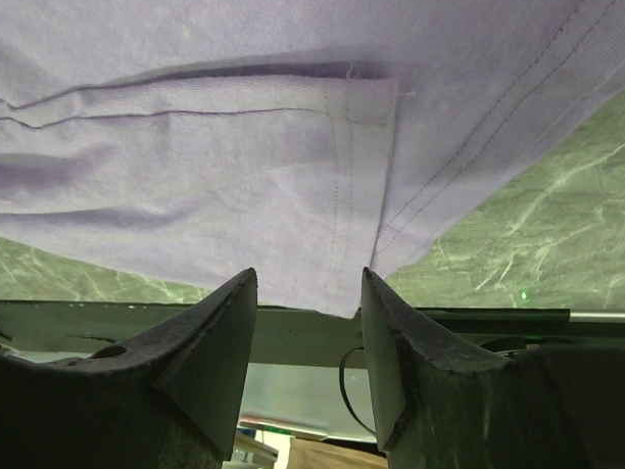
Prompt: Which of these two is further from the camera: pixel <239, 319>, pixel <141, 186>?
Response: Pixel <141, 186>.

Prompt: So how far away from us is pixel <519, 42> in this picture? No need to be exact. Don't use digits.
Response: Four inches.

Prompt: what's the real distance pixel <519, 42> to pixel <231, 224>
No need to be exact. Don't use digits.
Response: Six inches.

